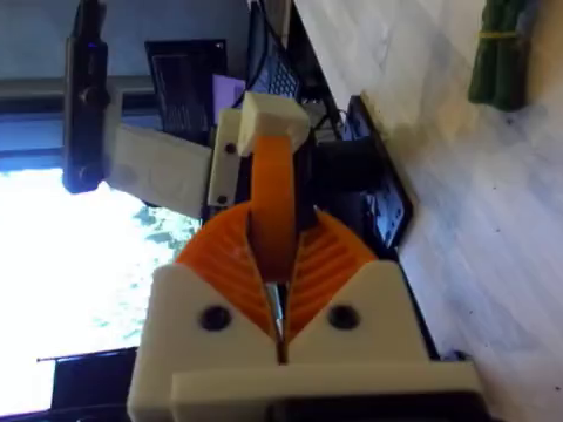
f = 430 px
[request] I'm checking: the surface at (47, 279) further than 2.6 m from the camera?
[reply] yes
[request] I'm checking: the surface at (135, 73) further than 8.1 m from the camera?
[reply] no
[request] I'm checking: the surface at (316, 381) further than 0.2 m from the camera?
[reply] no
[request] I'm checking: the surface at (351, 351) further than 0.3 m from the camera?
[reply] no
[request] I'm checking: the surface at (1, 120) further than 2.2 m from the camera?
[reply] yes
